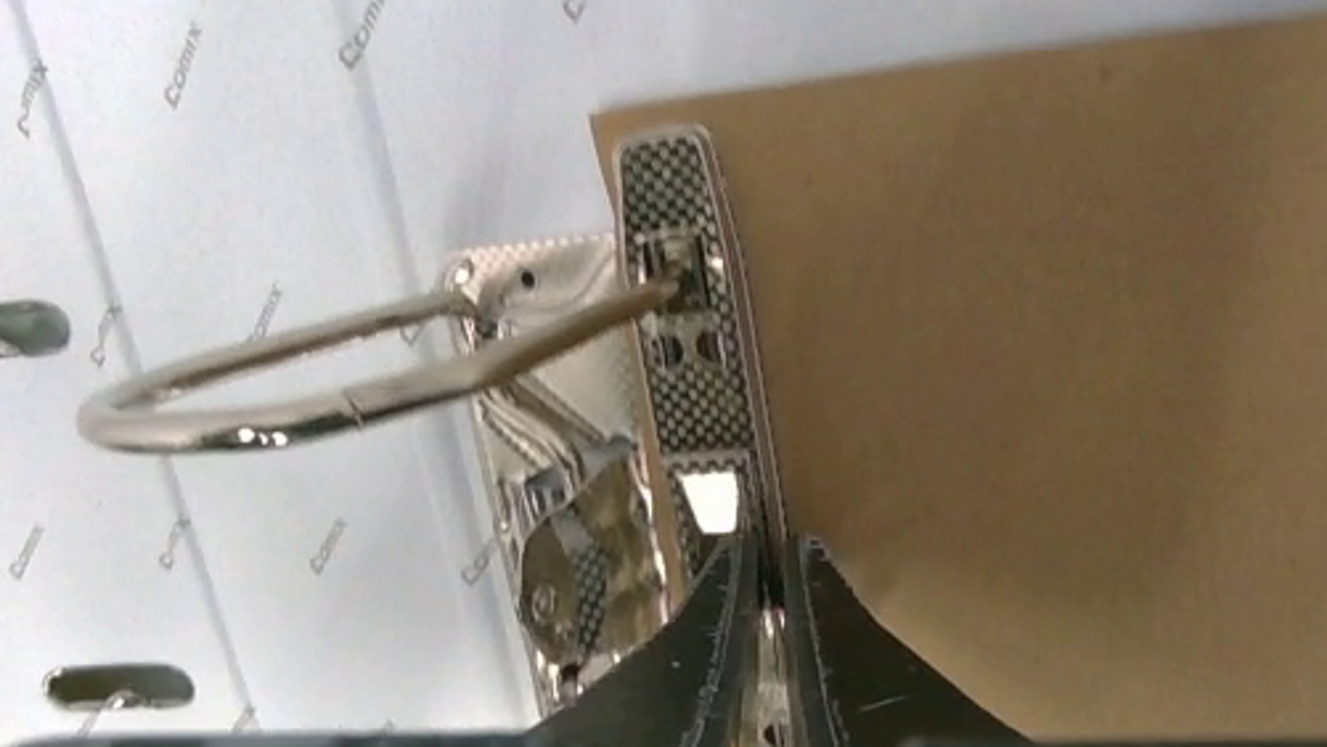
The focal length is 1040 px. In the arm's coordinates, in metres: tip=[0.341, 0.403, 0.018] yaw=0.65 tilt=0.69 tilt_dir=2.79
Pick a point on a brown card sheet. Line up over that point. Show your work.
Brown card sheet: at (1187, 353)
Going straight down, the gripper lands at: (788, 540)
Gap right in the image ~ 0.052 m
Gap up in the image ~ 0.033 m
Image right, in the arm's axes = (cos(yaw), sin(yaw)) = (cos(0.65), sin(0.65)) = (0.796, 0.605)
Image up, in the arm's axes = (-sin(yaw), cos(yaw)) = (-0.605, 0.796)
Move = gap right * image right + gap up * image up = 0.052 * (0.796, 0.605) + 0.033 * (-0.605, 0.796) = (0.021, 0.058) m
Target = tip + move = (0.341, 0.403) + (0.021, 0.058) = (0.362, 0.461) m
Length of the move = sqrt(0.021**2 + 0.058**2) = 0.062 m
Lined up already (within 0.02 m)? 0.062 >= 0.02, so no
